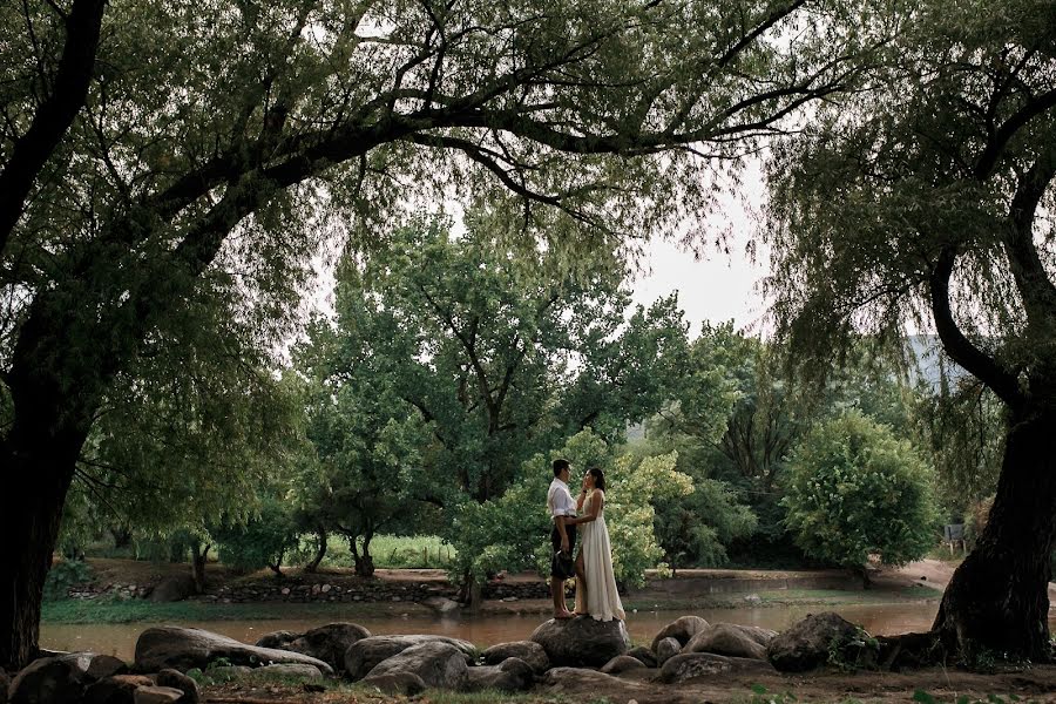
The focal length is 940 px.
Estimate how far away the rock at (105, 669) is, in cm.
823.4
